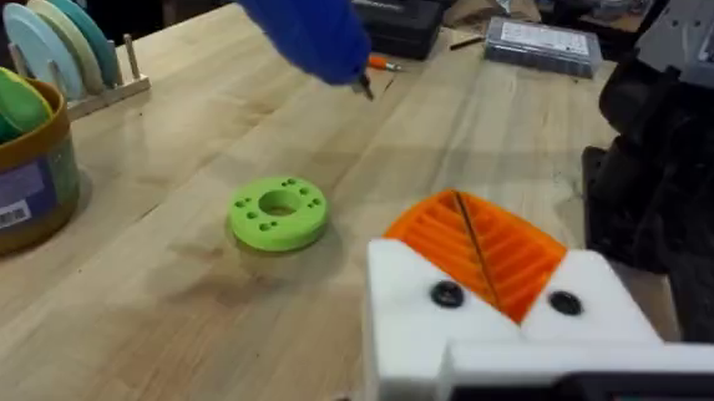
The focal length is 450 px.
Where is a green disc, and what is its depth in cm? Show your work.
Pixel: (278, 206)
Edge pixels: (229, 214), (327, 214)
Apparent span = 327 − 229 = 98 px
Actual span ≈ 8.5 cm
Depth = focal length × actual span ÷ apparent span = 450 × 8.5 ÷ 98 = 39.0 cm
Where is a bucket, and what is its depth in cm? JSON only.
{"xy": [18, 178], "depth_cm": 33.2}
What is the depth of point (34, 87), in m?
0.40
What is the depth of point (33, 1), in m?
0.51
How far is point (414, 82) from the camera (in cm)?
70.0
